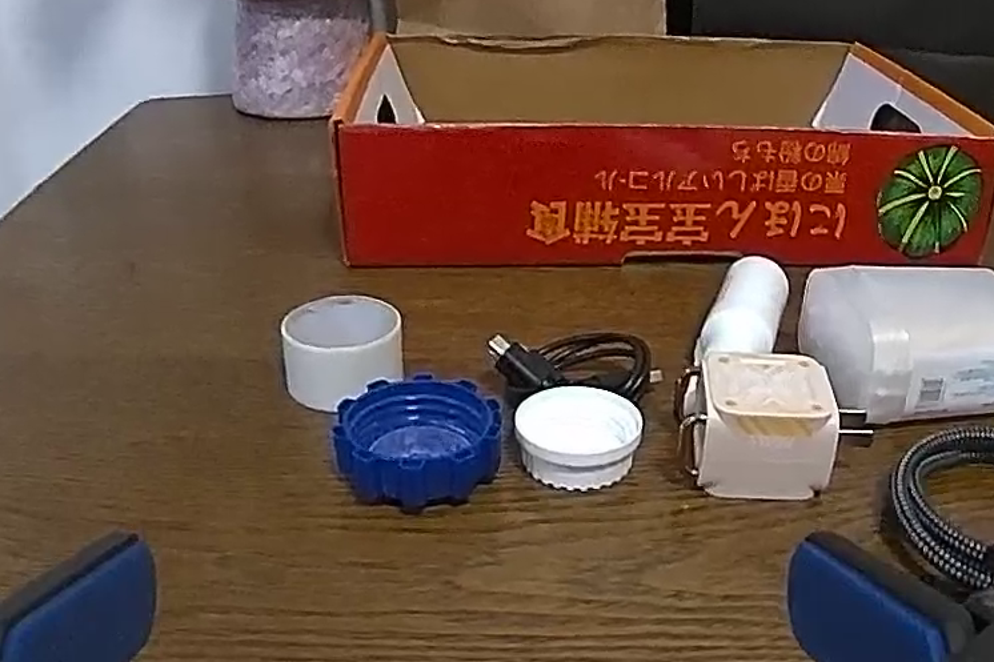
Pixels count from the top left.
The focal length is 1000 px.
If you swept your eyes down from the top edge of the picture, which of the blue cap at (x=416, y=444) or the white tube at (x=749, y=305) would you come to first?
the white tube

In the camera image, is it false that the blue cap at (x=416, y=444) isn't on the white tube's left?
yes

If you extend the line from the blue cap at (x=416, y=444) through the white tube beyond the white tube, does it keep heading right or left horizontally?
right

